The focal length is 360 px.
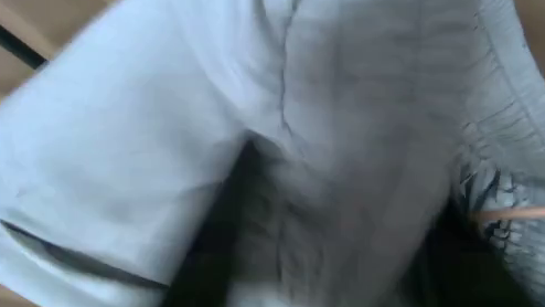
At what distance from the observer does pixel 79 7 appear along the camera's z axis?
0.670 metres

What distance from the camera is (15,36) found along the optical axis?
678mm

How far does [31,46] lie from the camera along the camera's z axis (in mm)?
695

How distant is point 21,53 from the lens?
2.287 ft

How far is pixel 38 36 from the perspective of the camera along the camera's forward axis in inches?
27.10

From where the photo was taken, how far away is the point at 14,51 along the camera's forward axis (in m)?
0.691
